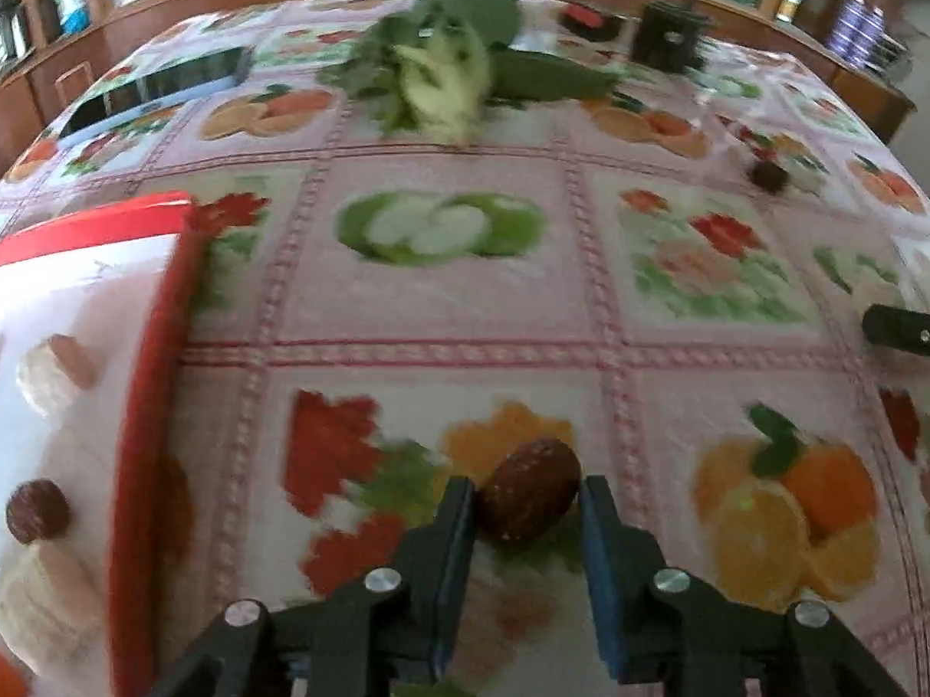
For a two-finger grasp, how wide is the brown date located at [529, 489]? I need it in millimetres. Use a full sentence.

Width-wise, the brown date located at [529, 489] comes in at 32 mm.

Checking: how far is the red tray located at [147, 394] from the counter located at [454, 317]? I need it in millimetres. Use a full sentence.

A straight line from the red tray located at [147, 394] to the counter located at [454, 317] would be 104 mm long.

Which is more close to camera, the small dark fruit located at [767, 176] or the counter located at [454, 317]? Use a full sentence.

Of the small dark fruit located at [767, 176] and the counter located at [454, 317], the shallower in depth is the counter.

